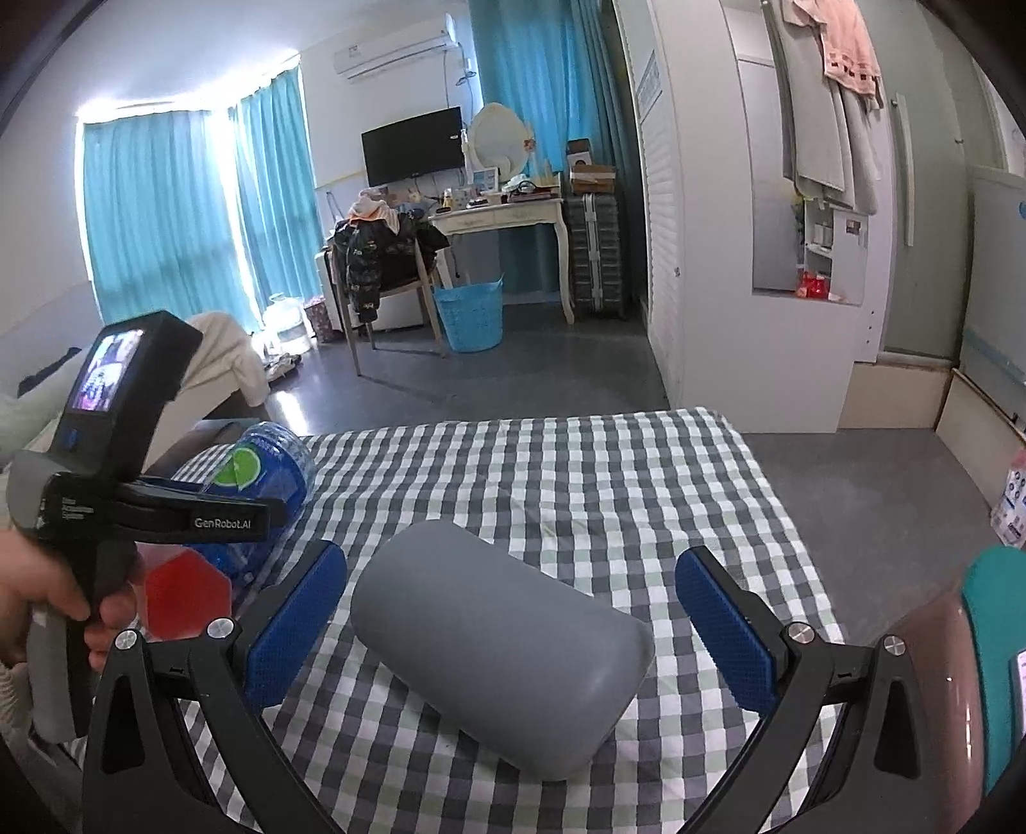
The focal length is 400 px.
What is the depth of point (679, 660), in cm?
14.9
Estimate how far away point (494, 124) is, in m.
1.891
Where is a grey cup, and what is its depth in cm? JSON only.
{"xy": [495, 648], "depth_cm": 10.9}
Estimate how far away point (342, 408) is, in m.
1.638
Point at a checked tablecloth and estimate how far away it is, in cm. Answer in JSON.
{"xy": [609, 487], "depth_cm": 25.6}
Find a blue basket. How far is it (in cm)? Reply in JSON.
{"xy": [468, 315], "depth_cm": 186.5}
